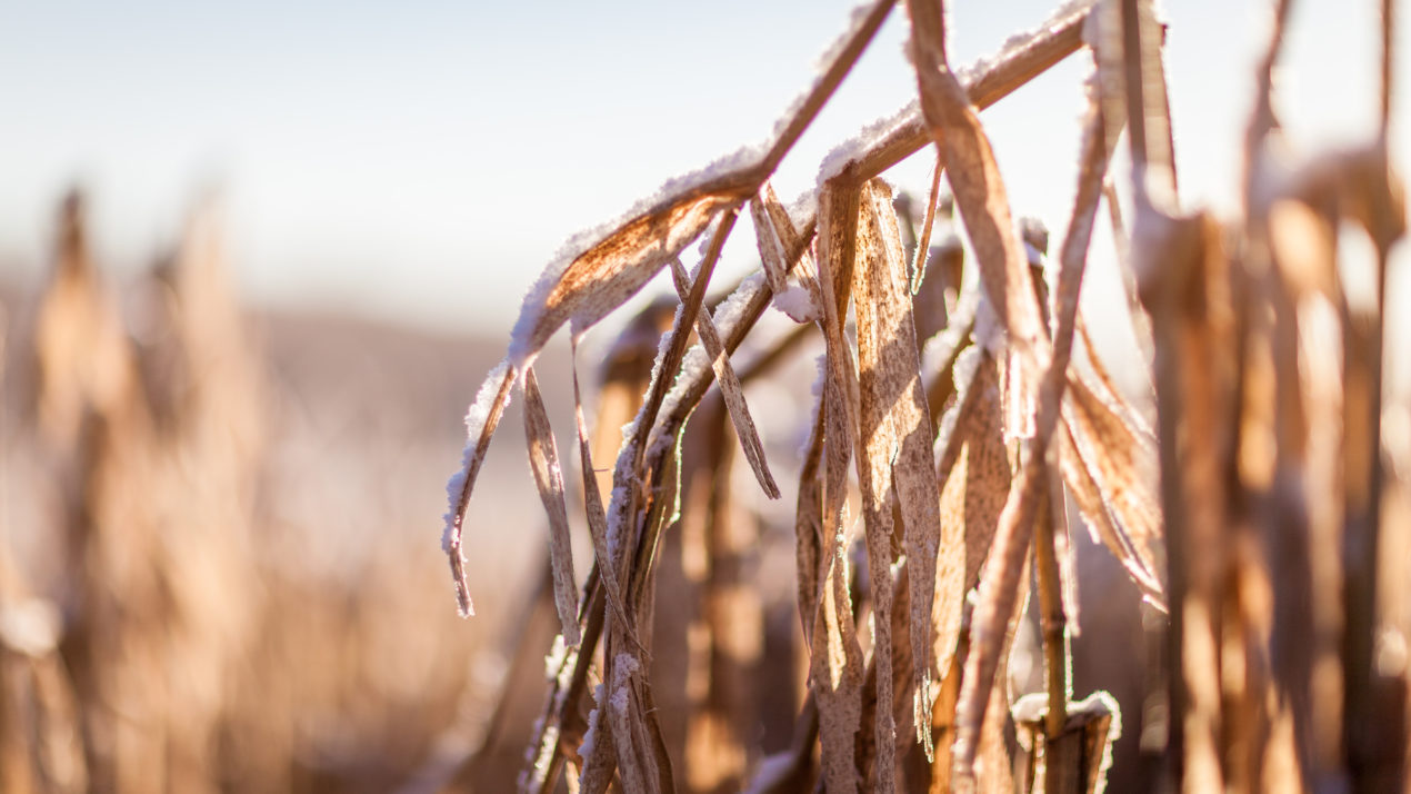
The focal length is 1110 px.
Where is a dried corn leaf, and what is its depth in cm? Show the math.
Location: (1033, 448)
Opposite edges: (960, 776), (1096, 103)
Size in pixels = sqrt((1096 - 960)^2 + (776 - 103)^2) = 687 px
True size: about 19.5 cm
Depth = focal length * true size / size in pixels = 1110 * 19.5 / 687 = 31.5 cm
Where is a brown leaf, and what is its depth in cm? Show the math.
Location: (897, 434)
Opposite edges: (876, 179), (926, 747)
Size in pixels = sqrt((926 - 876)^2 + (747 - 179)^2) = 570 px
True size: about 19.1 cm
Depth = focal length * true size / size in pixels = 1110 * 19.1 / 570 = 37.2 cm
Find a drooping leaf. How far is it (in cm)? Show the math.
Location: (550, 505)
Opposite edges: (531, 366), (573, 646)
Size in pixels = sqrt((573 - 531)^2 + (646 - 366)^2) = 283 px
True size: about 9.6 cm
Depth = focal length * true size / size in pixels = 1110 * 9.6 / 283 = 37.7 cm
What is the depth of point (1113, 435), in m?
0.398
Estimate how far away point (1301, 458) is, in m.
0.269
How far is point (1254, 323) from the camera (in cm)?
27.1
